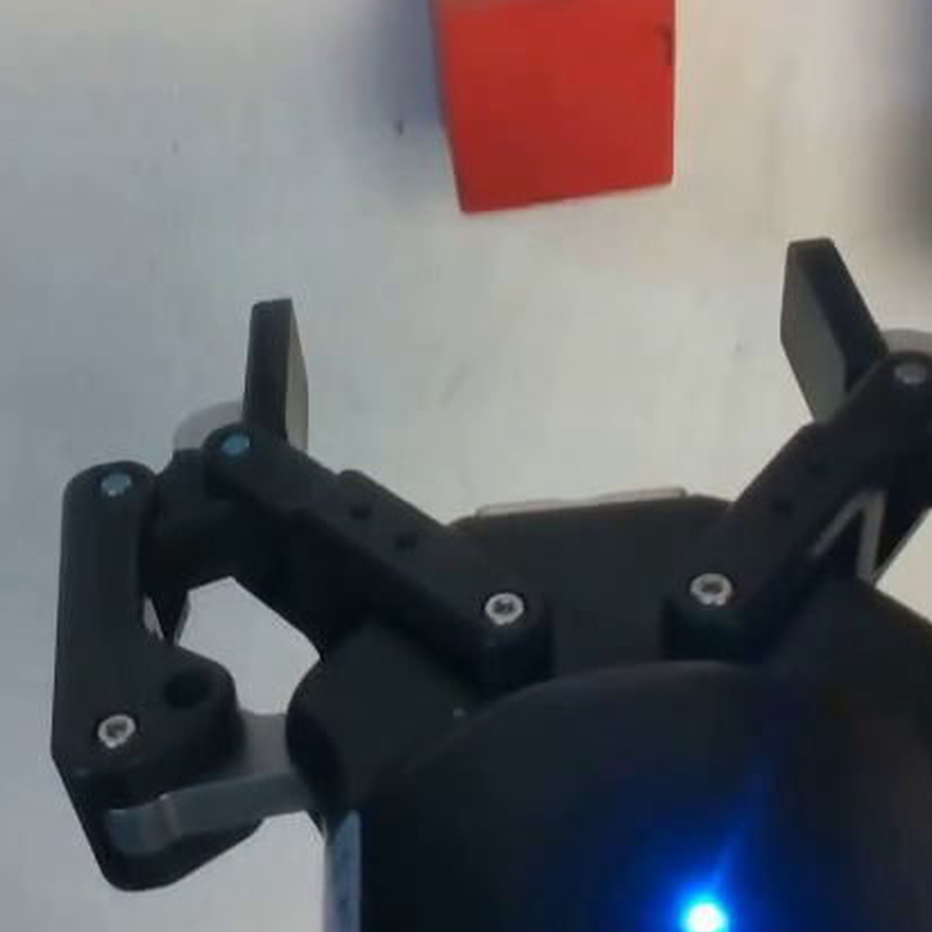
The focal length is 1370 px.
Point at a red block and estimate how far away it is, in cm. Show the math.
Location: (554, 10)
Edges: (438, 67), (675, 43)
Span in pixels = sqrt((675 - 438)**2 + (67 - 43)**2) = 238 px
Physical span ~ 4.8 cm
Depth = focal length * physical span / span in pixels = 1370 * 4.8 / 238 = 27.6 cm
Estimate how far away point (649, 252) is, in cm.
37.9
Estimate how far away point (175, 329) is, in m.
0.391
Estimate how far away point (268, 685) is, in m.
0.496
